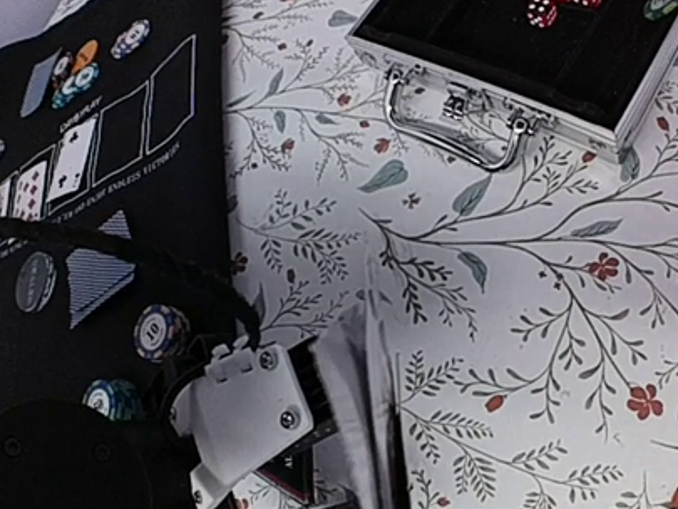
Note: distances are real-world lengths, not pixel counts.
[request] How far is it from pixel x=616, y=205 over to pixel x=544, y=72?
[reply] 97 millimetres.
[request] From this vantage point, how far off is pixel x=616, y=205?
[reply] 289 millimetres.
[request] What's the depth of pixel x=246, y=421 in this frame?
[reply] 219 millimetres.
